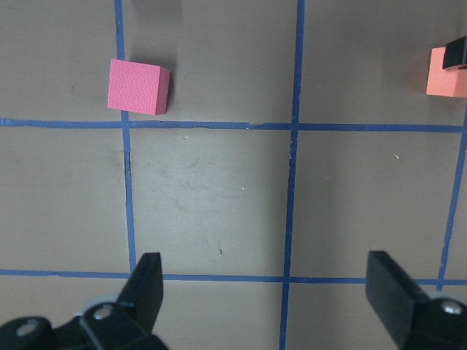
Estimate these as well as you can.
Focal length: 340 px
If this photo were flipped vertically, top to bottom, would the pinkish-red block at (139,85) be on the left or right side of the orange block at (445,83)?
left
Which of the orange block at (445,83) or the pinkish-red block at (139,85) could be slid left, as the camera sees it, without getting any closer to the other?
the pinkish-red block
